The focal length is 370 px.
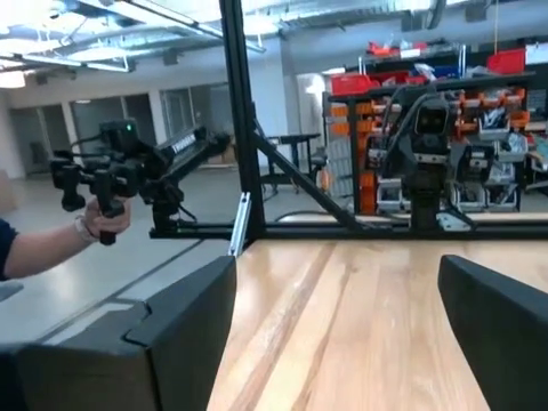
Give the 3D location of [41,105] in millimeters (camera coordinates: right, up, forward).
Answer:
(-3426, 1477, 5696)

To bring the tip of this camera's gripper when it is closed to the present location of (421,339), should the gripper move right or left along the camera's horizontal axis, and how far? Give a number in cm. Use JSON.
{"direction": "right", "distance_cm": 15.0}

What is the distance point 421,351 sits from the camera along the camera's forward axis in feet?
1.276

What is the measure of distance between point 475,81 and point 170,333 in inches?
92.06

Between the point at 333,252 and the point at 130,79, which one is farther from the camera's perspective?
the point at 130,79

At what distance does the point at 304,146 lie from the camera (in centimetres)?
517.1

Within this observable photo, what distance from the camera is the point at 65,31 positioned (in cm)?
514.3

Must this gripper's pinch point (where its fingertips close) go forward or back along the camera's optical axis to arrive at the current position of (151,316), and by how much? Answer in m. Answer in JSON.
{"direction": "back", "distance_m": 0.039}

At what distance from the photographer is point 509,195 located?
2071mm

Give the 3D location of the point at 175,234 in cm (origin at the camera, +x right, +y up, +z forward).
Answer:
(-23.2, -7.0, 89.6)

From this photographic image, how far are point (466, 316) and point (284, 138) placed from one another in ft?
16.948

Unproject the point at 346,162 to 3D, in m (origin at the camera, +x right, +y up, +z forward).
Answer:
(0.553, 0.322, 2.764)

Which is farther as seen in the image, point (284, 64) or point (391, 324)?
point (284, 64)

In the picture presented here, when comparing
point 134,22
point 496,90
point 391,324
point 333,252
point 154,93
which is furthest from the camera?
point 154,93

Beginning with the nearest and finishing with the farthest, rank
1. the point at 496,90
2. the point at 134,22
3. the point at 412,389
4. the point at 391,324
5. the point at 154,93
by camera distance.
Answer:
1. the point at 412,389
2. the point at 391,324
3. the point at 496,90
4. the point at 134,22
5. the point at 154,93

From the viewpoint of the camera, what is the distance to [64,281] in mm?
2972

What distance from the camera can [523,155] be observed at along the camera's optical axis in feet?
6.276

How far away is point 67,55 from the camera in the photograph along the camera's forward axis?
5557 millimetres

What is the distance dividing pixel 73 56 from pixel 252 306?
20.449 ft

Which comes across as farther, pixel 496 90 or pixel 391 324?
pixel 496 90

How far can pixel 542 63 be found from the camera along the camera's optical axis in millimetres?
3801

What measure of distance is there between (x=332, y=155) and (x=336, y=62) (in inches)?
112.18

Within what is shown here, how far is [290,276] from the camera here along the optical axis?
2.027ft

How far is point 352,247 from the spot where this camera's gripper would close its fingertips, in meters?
0.625

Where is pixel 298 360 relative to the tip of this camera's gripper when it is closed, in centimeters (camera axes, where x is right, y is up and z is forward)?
(0.9, -15.1, 29.4)

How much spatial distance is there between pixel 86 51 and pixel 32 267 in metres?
5.775

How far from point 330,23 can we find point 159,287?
418.3 centimetres
